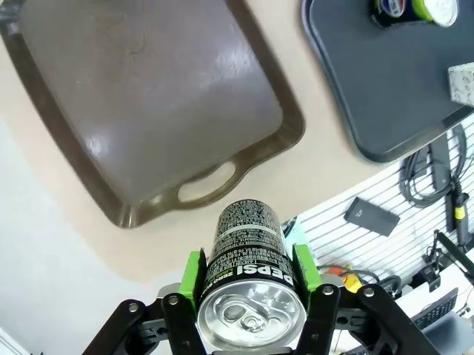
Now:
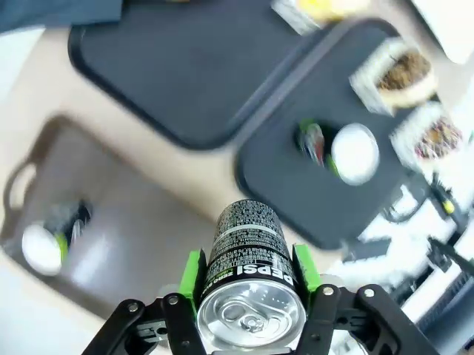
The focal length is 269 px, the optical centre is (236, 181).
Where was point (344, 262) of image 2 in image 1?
[346, 220]
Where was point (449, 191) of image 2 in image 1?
[466, 194]
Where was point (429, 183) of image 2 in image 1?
[452, 176]
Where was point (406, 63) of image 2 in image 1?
out of view
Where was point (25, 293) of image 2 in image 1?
out of view
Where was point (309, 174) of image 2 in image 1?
[370, 53]
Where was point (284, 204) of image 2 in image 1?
[337, 70]
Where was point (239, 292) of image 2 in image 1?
moved
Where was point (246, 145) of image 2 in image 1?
out of view
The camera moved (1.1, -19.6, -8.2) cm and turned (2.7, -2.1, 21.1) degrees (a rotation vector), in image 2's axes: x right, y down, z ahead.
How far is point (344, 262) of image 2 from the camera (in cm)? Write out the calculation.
In image 1: (346, 220)
Lens distortion: too large to triangulate
Depth: about 63.4 cm
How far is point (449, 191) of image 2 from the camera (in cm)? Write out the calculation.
In image 1: (466, 194)
Lens distortion: too large to triangulate
Depth: about 60.4 cm
